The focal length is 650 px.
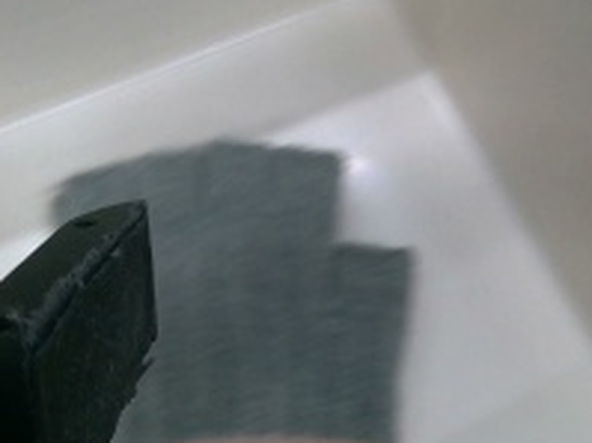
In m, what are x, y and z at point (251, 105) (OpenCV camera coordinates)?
(-0.018, -0.047, 0.260)

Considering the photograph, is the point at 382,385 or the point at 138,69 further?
the point at 138,69

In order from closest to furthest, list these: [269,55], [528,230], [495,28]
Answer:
[495,28]
[528,230]
[269,55]

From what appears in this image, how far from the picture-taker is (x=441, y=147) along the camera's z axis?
255mm

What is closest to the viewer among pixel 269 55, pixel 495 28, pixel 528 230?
pixel 495 28

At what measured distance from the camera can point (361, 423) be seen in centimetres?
22.7

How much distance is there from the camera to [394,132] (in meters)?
0.26

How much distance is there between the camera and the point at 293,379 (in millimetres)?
231

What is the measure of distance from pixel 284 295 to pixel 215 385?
3.9cm

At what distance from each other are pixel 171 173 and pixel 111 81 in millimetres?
47

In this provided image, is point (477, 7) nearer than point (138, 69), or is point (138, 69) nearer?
point (477, 7)

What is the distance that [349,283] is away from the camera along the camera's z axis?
0.24 meters

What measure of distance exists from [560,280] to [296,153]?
0.368ft

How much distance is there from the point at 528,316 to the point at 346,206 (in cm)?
8.0

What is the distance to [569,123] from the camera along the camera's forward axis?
20.6cm

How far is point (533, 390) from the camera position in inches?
9.02

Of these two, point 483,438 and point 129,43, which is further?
point 129,43

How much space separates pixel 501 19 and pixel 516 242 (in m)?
0.08

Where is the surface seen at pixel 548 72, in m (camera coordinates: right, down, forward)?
(0.083, -0.049, 0.205)

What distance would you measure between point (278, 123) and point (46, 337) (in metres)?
0.20

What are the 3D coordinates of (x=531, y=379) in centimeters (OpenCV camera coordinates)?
(8.5, 5.7, 23.0)

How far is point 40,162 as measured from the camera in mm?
251

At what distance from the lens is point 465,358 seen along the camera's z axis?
233mm
